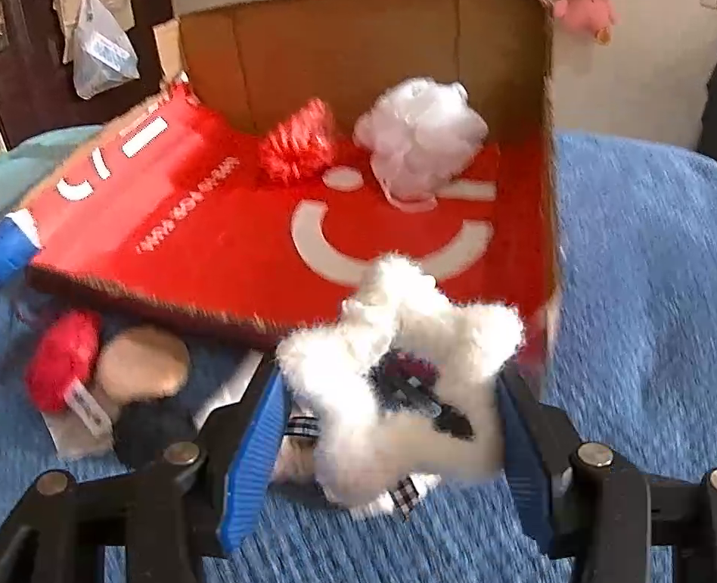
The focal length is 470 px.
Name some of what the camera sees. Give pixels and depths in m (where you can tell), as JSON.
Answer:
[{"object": "tag", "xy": [88, 409], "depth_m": 0.204}, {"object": "white fluffy star-shaped plush", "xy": [392, 367]}]

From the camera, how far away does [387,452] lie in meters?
0.11

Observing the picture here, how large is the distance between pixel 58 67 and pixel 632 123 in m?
1.73

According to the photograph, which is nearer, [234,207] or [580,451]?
[580,451]

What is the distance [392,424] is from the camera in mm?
112

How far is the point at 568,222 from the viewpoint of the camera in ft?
0.97

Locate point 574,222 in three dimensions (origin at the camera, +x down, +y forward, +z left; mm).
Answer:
(-46, 295, -150)

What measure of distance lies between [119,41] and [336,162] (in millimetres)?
1159

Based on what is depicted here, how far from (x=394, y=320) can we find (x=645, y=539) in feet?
0.26

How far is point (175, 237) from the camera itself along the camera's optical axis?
0.33 m

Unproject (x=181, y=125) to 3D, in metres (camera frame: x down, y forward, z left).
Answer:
(-0.160, 0.414, 0.177)

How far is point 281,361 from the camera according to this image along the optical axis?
11.6cm

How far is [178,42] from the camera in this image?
0.40 m

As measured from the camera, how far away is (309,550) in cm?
16.5

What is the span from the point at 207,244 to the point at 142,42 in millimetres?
1459

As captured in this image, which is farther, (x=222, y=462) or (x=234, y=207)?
(x=234, y=207)

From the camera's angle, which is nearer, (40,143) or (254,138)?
(254,138)

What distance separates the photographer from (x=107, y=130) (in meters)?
0.34
